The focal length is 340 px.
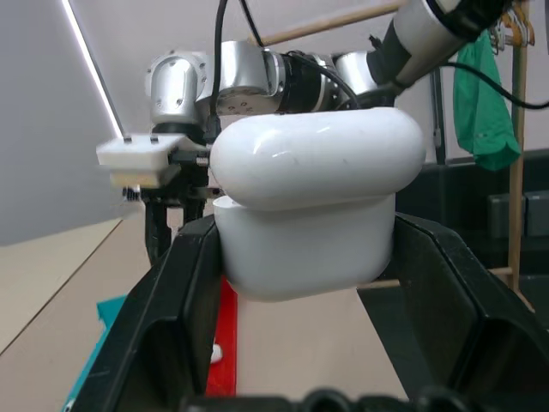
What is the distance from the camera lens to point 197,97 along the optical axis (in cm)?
28.6

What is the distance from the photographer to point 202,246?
0.253ft

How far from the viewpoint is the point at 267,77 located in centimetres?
30.4

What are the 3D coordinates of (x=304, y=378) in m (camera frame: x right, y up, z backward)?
(0.022, -0.122, -0.239)

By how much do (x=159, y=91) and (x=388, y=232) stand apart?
0.26 meters

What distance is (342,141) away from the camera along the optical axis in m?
0.07

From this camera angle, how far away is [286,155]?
7.0 cm

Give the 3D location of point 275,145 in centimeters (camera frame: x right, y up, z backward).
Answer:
(0.0, 1.3, -7.0)

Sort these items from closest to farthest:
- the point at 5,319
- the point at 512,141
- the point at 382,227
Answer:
1. the point at 382,227
2. the point at 5,319
3. the point at 512,141

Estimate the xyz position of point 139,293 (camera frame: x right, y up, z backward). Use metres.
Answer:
(-0.026, -0.017, -0.065)

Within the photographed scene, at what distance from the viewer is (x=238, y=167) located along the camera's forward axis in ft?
0.23

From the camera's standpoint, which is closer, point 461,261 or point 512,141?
point 461,261

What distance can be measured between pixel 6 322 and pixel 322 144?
52.5cm

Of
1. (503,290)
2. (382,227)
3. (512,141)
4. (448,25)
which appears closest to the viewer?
(503,290)

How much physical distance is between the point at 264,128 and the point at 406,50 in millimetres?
292

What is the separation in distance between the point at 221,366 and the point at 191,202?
13.4 cm

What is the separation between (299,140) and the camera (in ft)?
0.23

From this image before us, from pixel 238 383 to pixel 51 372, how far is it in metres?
0.19

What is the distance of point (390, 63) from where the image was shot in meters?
0.32

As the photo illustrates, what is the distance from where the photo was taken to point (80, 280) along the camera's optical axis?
19.18 inches

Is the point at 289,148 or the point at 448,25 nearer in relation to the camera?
the point at 289,148

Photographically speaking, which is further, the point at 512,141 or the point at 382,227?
the point at 512,141

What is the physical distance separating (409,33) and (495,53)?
0.61 metres
